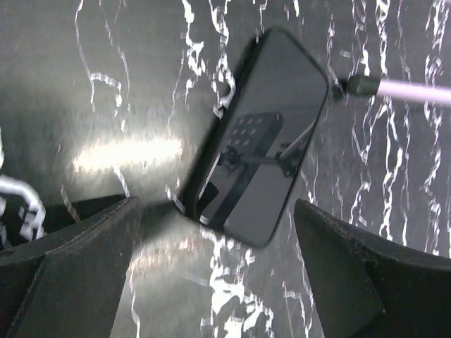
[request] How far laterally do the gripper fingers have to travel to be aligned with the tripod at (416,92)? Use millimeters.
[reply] 162 mm to the right
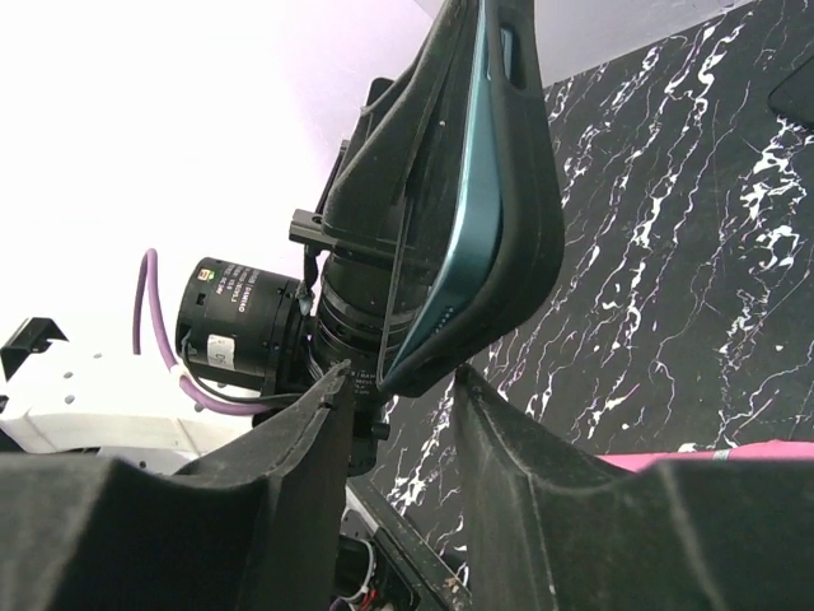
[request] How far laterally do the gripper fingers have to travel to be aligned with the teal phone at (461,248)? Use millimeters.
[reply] 10 mm to the right
